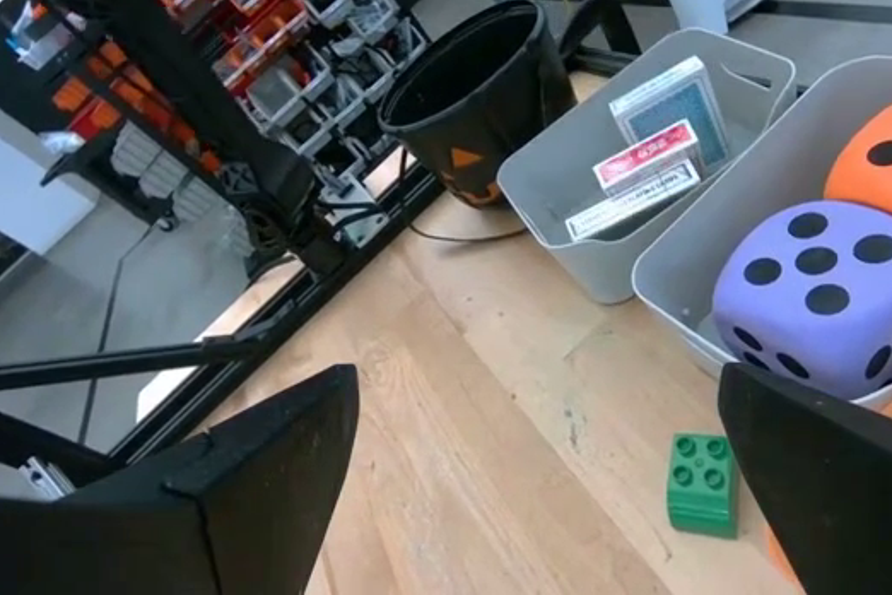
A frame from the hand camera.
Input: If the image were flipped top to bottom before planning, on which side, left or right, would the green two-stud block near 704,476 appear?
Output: Right.
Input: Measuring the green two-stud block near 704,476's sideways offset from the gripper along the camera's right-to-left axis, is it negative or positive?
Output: Negative.
